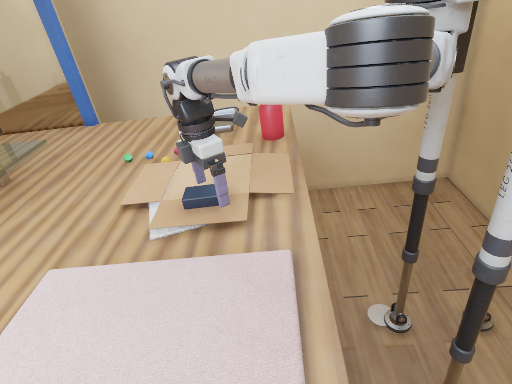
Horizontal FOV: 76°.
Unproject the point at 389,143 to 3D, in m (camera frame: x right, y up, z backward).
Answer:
(0.774, 0.281, -1.912)

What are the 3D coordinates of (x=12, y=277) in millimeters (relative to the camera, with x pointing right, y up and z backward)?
(-449, -158, -608)

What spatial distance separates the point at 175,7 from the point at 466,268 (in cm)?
177.0

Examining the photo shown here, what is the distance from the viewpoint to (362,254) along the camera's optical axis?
156.4cm

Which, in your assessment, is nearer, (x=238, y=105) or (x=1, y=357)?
(x=1, y=357)

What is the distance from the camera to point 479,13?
1552mm

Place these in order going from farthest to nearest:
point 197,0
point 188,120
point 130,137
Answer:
point 197,0 > point 130,137 > point 188,120

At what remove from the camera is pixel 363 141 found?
6.261 ft

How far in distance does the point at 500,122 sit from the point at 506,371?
1039 mm

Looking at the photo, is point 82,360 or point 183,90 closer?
point 82,360

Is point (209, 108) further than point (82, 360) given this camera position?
Yes

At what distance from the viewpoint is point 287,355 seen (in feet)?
1.307

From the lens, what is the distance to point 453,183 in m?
1.959

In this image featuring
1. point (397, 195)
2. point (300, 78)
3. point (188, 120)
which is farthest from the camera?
point (397, 195)

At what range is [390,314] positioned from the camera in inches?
48.76

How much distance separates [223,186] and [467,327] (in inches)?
24.12

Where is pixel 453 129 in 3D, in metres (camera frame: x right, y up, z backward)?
(1.114, 0.352, -1.858)

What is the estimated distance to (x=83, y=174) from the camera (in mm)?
953

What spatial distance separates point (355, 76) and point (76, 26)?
1803 mm

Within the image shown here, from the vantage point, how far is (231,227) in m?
0.653

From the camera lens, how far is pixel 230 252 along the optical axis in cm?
59.1

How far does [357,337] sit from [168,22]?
1623mm

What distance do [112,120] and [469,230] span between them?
6.457 feet
